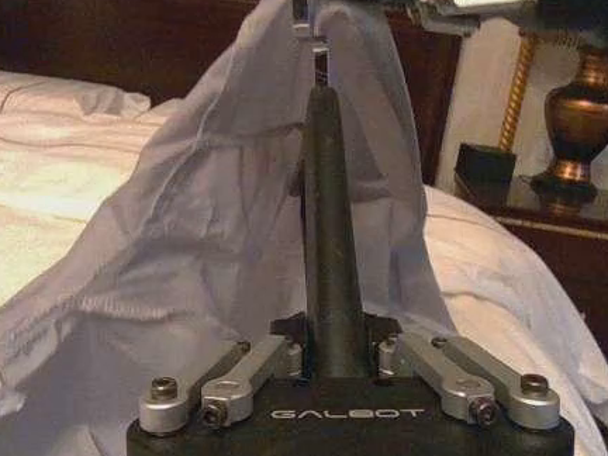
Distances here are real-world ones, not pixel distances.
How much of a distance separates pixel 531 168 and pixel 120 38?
1382 mm

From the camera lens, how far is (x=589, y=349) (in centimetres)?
74.8

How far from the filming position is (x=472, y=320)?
64.8cm

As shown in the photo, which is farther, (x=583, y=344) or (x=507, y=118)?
(x=507, y=118)

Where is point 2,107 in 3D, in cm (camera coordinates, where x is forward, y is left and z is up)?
(146.2, 81.0, 32.4)

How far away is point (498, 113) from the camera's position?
5.726 feet

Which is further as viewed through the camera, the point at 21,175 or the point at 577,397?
the point at 21,175

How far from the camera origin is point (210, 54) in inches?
68.87

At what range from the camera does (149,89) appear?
5.947 ft

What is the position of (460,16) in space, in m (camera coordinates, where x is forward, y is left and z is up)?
(0.303, -0.087, 0.118)

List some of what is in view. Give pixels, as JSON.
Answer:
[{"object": "dark hanger", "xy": [332, 237]}]

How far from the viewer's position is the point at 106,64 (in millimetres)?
1802

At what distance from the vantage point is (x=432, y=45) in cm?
166.5

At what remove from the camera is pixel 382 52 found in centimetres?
30.6

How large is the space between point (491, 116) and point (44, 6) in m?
1.493

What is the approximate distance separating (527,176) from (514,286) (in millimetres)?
1011

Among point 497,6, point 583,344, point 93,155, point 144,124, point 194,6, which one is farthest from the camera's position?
point 194,6

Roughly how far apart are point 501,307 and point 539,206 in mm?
744
